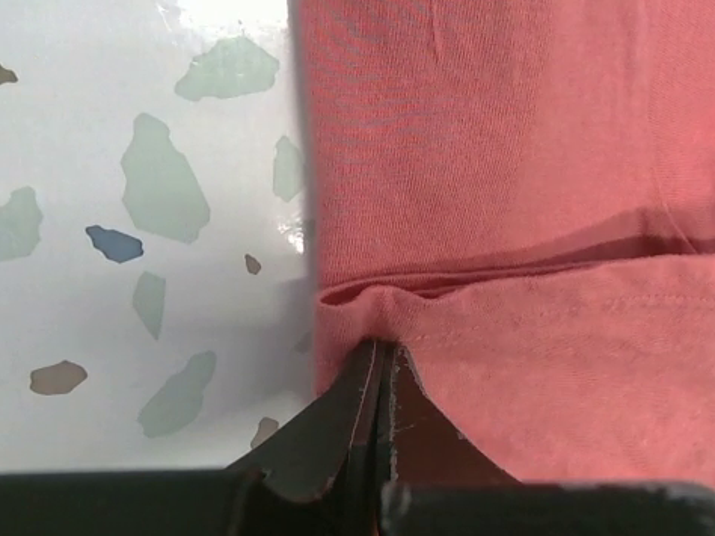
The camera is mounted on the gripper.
Camera-to-red shirt at <558, 162> range? Answer in a sentence. Measured from the camera, the red shirt at <558, 162> is 15.1 centimeters away.
How far back from the lens is point <52, 337>? Answer in a sentence. The camera sees point <52, 337> at a depth of 12.7 centimeters.
Is point <198, 174> nearer to the point the photo was taken from than point <300, 332>? Yes
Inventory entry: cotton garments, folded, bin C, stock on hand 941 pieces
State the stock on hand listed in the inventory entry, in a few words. 941 pieces
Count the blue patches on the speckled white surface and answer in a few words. One blue patch
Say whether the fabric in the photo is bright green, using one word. No
Tell me the distance from the camera to point <83, 92>. Answer in a sentence. Point <83, 92> has a depth from the camera of 11.4 centimeters.
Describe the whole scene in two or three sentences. A dark gripper reaches in from the bottom edge and its tip touches a piece of coral-pink fabric with a stitched edge. The fabric lies on a glossy white surface patterned with irregular pale green, brown and blue patches. Light reflects off the surface near the top.
